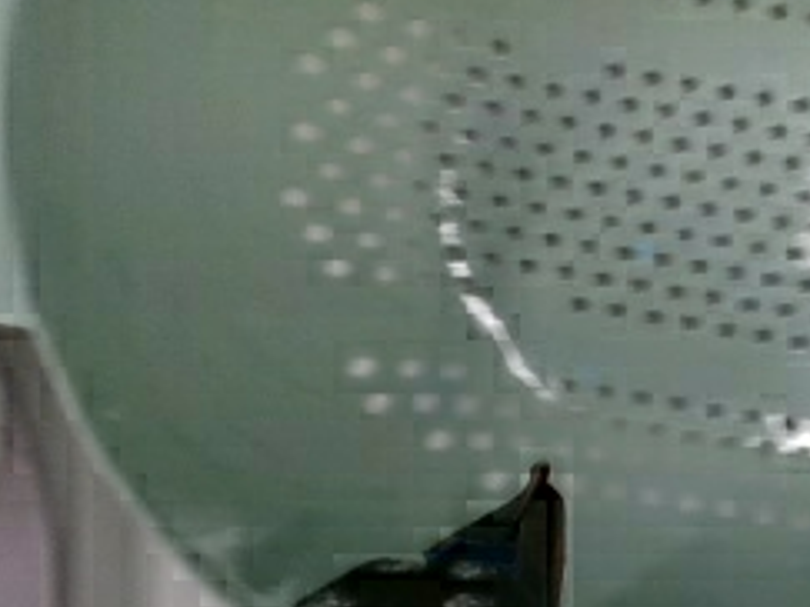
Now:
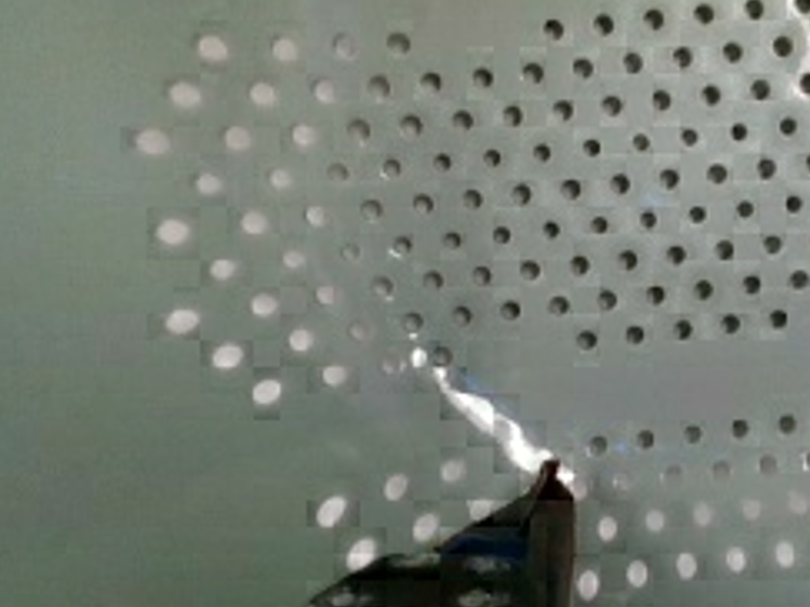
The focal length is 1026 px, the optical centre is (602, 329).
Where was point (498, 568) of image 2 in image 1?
on the gripper
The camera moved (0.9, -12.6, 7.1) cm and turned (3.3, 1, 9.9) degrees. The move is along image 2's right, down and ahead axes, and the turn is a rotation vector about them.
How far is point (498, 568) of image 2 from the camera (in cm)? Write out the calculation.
Same point in image 1: it moves with the camera, so can't triangulate
Estimated depth ≈ 12.5 cm
